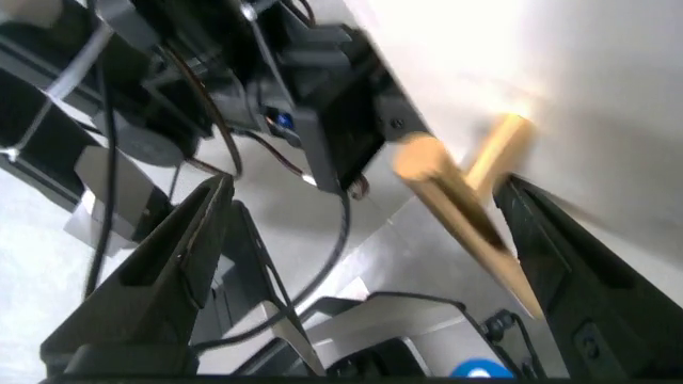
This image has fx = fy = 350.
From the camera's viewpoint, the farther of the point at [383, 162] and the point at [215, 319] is the point at [383, 162].
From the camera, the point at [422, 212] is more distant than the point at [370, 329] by 26.5 centimetres.
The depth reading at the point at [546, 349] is 61.8 centimetres.
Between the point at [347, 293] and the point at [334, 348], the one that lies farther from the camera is the point at [347, 293].
